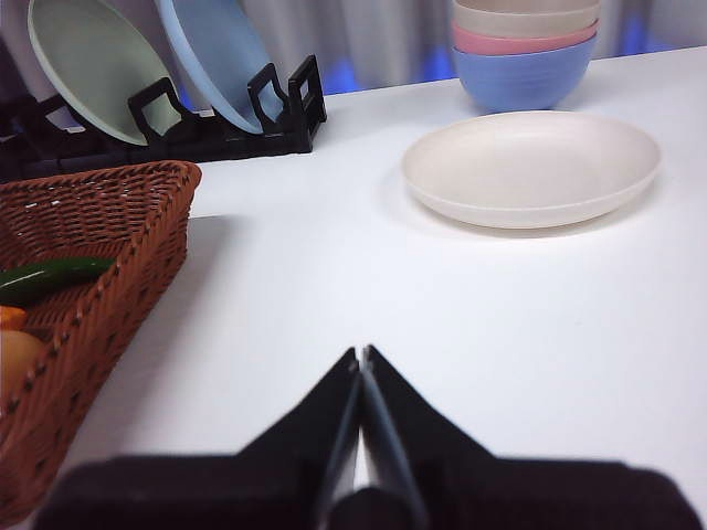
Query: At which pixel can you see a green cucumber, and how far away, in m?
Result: 49,278, 0.35 m
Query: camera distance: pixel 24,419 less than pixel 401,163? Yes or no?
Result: Yes
